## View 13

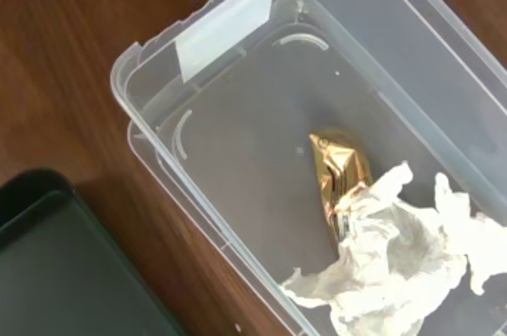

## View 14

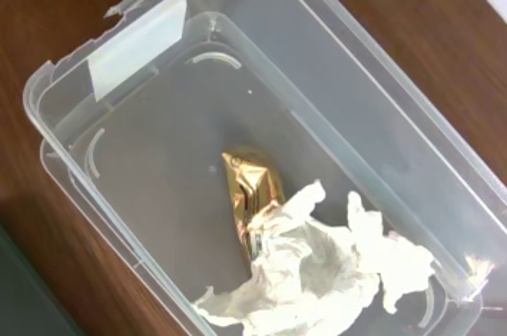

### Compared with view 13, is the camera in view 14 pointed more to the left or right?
right

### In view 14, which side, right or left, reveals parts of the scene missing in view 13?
right

